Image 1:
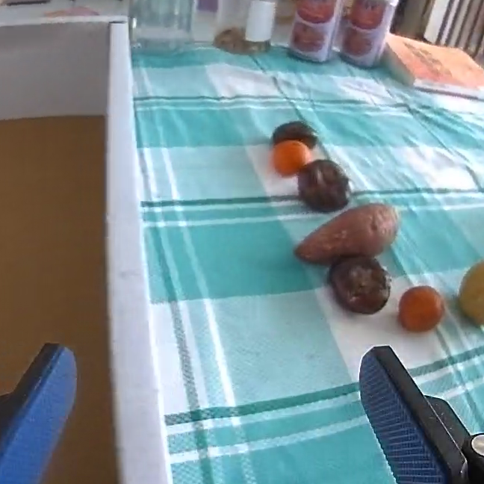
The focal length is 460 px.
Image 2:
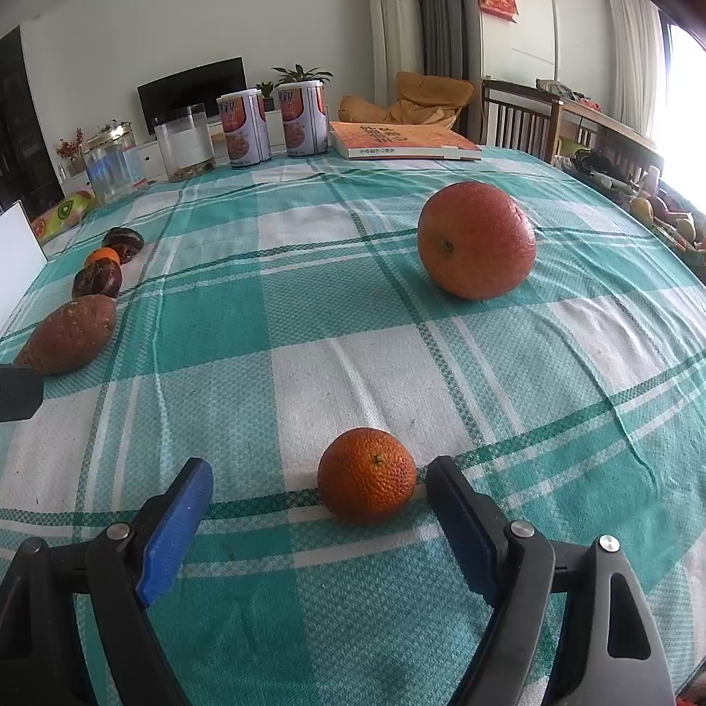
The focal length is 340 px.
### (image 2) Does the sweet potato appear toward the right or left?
Left.

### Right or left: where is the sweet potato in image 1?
Right.

